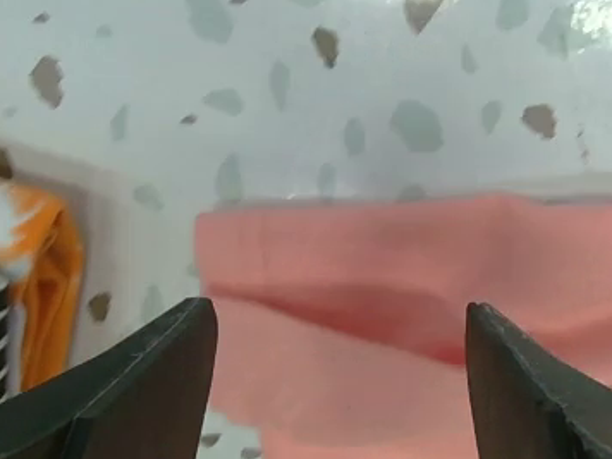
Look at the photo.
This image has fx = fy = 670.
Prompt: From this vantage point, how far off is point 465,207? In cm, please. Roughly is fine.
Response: 20 cm

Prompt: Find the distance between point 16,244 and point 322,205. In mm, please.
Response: 94 mm

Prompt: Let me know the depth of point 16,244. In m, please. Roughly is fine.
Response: 0.21 m

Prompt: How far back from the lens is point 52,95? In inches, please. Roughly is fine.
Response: 9 in

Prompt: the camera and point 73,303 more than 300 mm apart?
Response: no

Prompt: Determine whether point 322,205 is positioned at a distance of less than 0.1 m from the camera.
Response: no

